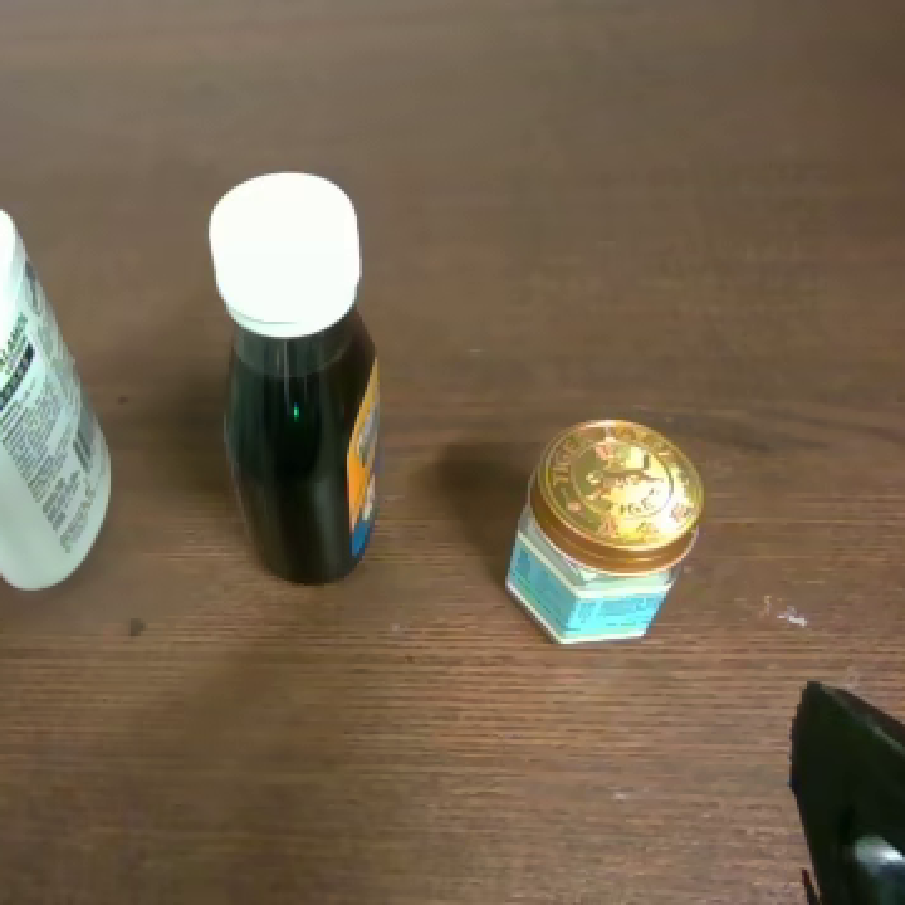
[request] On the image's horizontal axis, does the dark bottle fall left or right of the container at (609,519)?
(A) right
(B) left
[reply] B
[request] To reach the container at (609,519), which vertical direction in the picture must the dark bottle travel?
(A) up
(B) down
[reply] B
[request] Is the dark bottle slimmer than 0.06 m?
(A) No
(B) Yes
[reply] B
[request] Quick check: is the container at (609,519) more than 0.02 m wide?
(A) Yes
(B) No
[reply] A
